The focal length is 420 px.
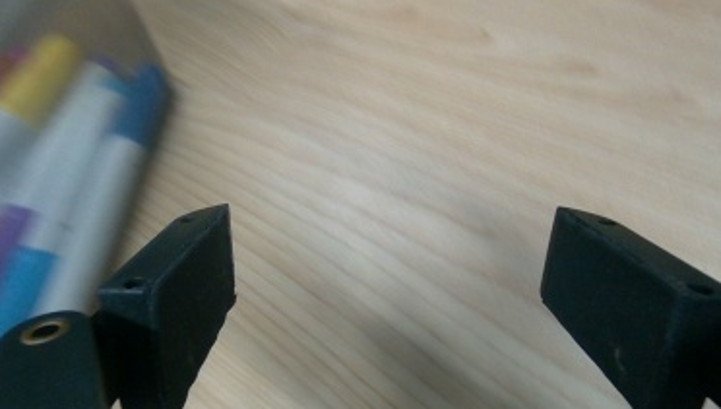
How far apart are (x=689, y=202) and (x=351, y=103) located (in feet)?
0.452

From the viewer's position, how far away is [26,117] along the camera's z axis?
0.622 feet

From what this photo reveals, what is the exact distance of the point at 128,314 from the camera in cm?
6.4

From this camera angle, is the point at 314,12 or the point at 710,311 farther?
the point at 314,12

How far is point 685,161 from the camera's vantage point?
0.163 metres

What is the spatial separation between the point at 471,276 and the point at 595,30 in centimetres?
13.7

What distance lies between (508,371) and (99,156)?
18.0 centimetres

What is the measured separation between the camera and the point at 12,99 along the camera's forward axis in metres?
0.191

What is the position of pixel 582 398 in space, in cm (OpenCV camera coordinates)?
(6.8, 5.9, 12.9)

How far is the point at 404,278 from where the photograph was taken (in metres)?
0.154

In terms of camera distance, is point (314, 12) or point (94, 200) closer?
point (94, 200)

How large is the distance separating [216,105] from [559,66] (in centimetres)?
16.2

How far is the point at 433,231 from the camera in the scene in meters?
0.161

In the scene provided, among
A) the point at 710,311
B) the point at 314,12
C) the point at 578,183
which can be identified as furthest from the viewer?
the point at 314,12

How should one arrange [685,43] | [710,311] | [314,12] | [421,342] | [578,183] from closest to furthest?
1. [710,311]
2. [421,342]
3. [578,183]
4. [685,43]
5. [314,12]

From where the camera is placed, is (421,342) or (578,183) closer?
(421,342)

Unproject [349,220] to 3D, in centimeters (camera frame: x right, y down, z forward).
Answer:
(-0.4, 0.6, 16.8)

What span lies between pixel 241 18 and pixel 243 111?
0.233ft

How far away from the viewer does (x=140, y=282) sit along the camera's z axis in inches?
2.59

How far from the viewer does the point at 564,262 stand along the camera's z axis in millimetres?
94

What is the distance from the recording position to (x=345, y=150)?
0.606 feet

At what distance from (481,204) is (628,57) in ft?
0.331

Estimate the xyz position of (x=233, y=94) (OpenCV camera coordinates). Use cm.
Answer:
(-6.4, -5.5, 21.0)
